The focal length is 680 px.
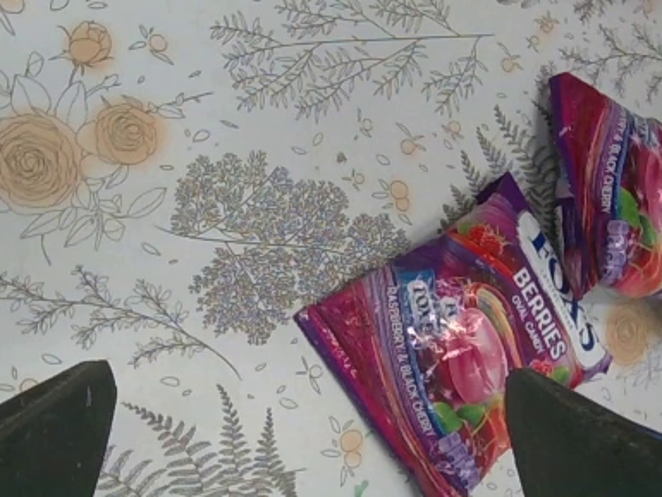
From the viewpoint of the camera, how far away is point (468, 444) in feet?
1.114

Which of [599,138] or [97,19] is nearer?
[97,19]

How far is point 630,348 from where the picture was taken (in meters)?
0.439

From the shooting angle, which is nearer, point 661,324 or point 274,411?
point 274,411

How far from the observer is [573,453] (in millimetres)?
110

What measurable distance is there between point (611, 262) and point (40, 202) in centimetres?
28.3

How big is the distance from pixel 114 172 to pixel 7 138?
44mm

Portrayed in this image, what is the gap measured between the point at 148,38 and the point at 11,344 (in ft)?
0.471

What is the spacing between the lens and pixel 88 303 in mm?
282

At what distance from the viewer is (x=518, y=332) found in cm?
34.8

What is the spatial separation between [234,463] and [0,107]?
0.602 feet

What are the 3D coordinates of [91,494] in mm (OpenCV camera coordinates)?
(-49, 50, 132)

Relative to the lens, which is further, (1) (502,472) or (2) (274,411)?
(1) (502,472)

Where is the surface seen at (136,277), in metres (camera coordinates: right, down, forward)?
(-0.085, 0.013, 0.292)

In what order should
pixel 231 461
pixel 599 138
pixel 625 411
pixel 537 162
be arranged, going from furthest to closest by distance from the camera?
pixel 625 411 → pixel 537 162 → pixel 599 138 → pixel 231 461

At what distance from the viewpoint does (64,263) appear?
0.912 feet

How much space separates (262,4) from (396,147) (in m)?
0.097

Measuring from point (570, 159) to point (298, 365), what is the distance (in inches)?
7.65

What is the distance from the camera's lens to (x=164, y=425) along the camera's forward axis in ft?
0.962

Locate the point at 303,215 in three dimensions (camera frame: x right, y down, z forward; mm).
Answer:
(-13, -16, 332)

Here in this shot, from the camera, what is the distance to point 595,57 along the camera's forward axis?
43.5cm

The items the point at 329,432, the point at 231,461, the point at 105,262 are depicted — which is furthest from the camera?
the point at 329,432

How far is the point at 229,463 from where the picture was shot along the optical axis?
306 mm
